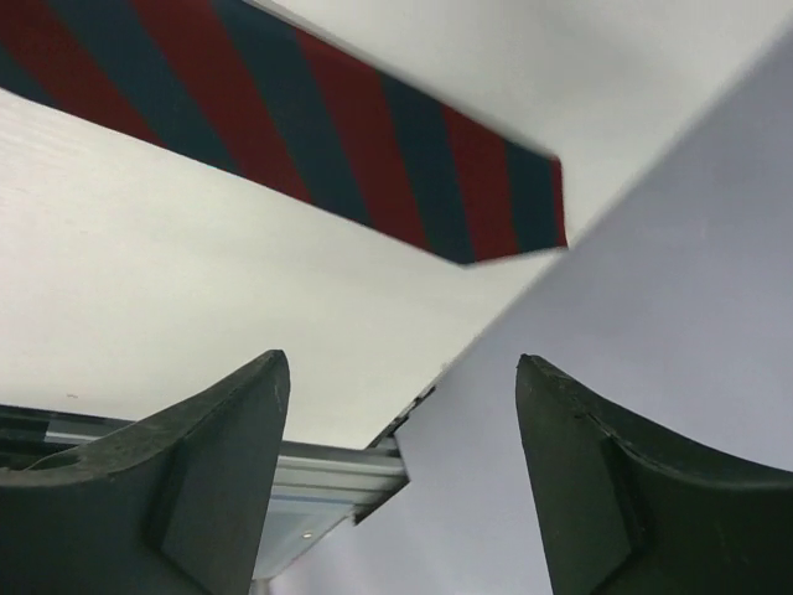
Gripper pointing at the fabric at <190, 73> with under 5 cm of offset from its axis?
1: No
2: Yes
1
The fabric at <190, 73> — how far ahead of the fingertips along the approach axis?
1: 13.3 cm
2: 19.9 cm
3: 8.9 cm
3
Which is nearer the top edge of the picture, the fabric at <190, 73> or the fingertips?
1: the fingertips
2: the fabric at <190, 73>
2
